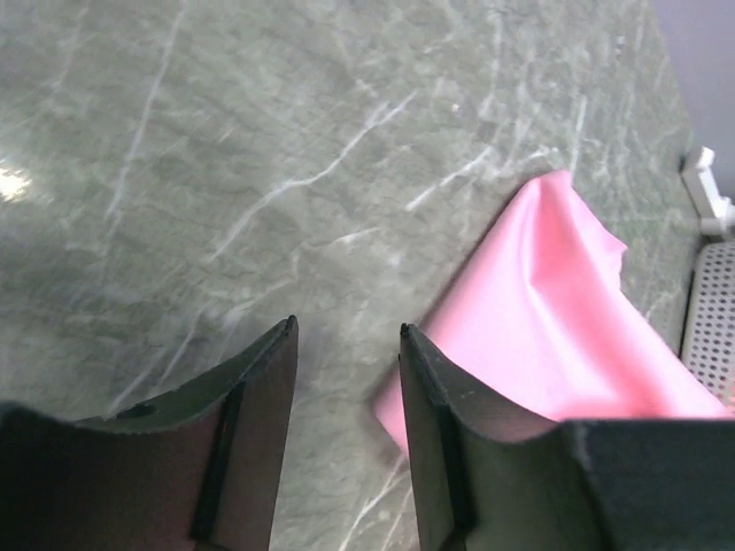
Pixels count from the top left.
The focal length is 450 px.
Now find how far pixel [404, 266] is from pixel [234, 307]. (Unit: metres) 0.091 m
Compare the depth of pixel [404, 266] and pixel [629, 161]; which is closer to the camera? pixel [404, 266]
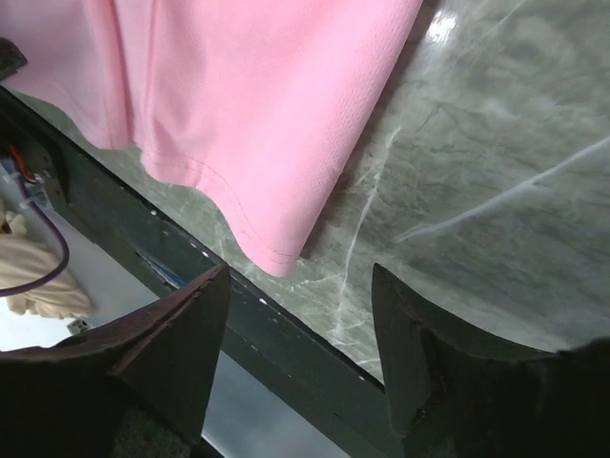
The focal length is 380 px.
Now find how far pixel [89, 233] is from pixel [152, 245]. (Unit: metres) 0.116 m
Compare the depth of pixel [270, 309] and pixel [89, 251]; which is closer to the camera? pixel [270, 309]
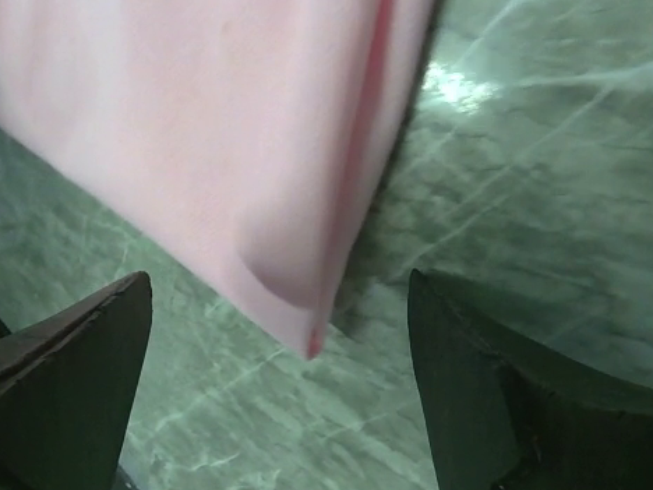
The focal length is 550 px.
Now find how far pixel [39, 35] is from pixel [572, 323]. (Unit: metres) 0.200 m
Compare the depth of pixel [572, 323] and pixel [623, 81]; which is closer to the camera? pixel [623, 81]
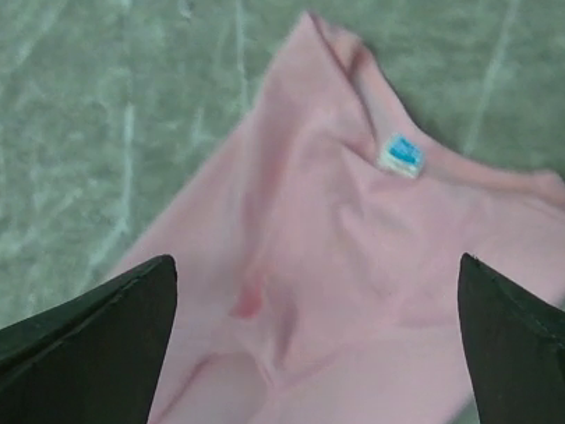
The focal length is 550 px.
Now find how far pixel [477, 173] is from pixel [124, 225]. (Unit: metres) 0.259 m
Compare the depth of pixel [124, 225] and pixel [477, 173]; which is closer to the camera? pixel [477, 173]
